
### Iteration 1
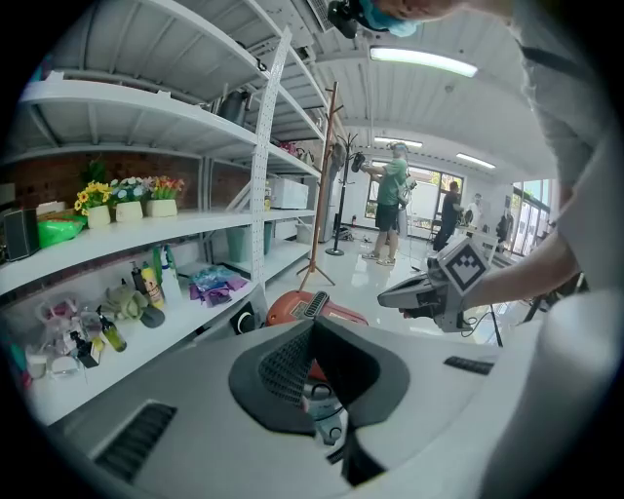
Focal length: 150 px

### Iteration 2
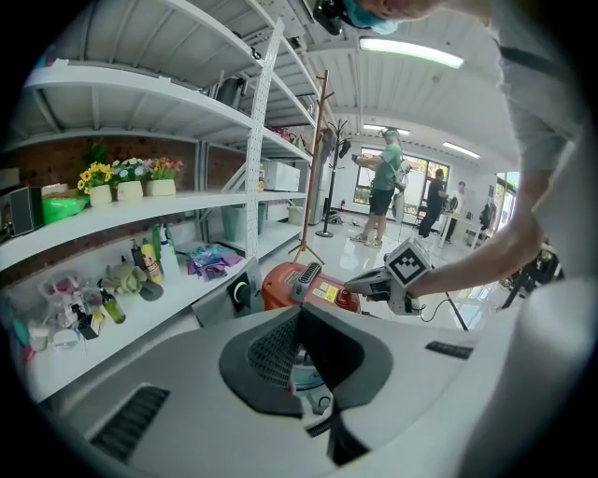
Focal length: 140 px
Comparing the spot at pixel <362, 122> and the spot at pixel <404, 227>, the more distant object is the spot at pixel <404, 227>.
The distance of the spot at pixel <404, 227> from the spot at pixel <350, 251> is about 367.0cm.
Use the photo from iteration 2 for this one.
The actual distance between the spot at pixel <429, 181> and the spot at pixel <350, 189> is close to 316.9cm.
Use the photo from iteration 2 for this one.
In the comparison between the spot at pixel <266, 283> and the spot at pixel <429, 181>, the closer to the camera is the spot at pixel <266, 283>.
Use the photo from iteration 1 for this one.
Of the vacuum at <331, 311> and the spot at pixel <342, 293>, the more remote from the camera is the spot at pixel <342, 293>.
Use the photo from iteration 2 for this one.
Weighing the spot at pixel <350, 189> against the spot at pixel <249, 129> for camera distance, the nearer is the spot at pixel <249, 129>.
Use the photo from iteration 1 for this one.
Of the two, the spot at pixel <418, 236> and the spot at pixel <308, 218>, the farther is the spot at pixel <418, 236>.
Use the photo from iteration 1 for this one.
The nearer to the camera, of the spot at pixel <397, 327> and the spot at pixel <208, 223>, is the spot at pixel <208, 223>.
